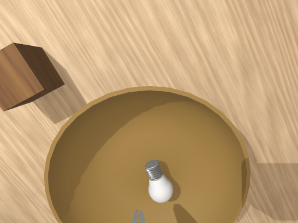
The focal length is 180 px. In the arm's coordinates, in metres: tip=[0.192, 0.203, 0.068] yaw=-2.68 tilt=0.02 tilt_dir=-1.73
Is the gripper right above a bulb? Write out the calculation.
Bulb: pixel (158, 182)
Spot straight below the gripper: (140, 168)
Error right in the image ≈ 0.018 m
Error up in the image ≈ -0.002 m
Image right, in the arm's axes = (cos(yaw), sin(yaw)) = (cos(-2.68), sin(-2.68)) = (-0.895, -0.445)
Image up, in the arm's axes = (-sin(yaw), cos(yaw)) = (0.445, -0.895)
Move = error right × image right + error up × image up = 0.018 × (-0.895, -0.445) + (-0.002) × (0.445, -0.895) = (-0.017, -0.006) m
Target = tip + move = (0.192, 0.203) + (-0.017, -0.006) = (0.175, 0.197) m
Distance to move = √((-0.017)² + (-0.006)²) = 0.018 m
Lined up (within 0.02 m)? 0.018 < 0.02, so yes
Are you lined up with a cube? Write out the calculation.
Cube: pixel (25, 75)
Spot straight below the gripper: (140, 168)
Error right in the image ≈ -0.082 m
Error up in the image ≈ 0.090 m
Image right, in the arm's axes = (cos(yaw), sin(yaw)) = (cos(-2.68), sin(-2.68)) = (-0.895, -0.445)
Image up, in the arm's axes = (-sin(yaw), cos(yaw)) = (0.445, -0.895)
Move = error right × image right + error up × image up = -0.082 × (-0.895, -0.445) + 0.090 × (0.445, -0.895) = (0.113, -0.044) m
Target = tip + move = (0.192, 0.203) + (0.113, -0.044) = (0.305, 0.159) m
Distance to move = √(0.113² + (-0.044)²) = 0.121 m
Lined up (within 0.02 m)? 0.121 ≥ 0.02, so no
